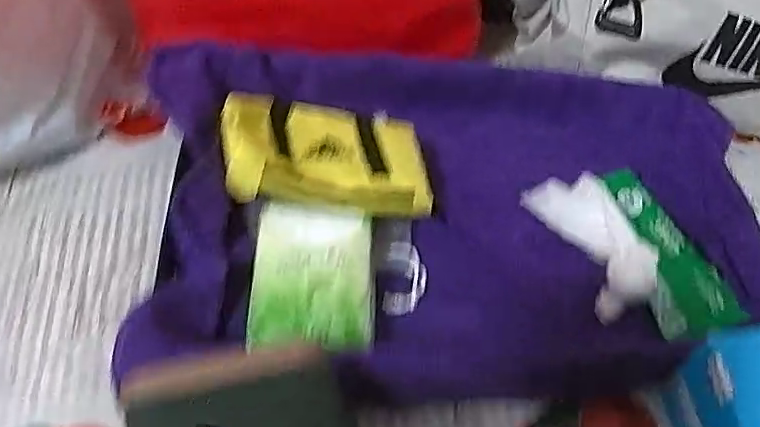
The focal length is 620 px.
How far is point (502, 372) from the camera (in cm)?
25.5
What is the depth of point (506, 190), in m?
0.35
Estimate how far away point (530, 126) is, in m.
0.39
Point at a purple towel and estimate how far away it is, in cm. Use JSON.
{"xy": [505, 321], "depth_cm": 29.5}
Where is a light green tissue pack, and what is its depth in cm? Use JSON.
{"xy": [311, 253], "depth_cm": 27.5}
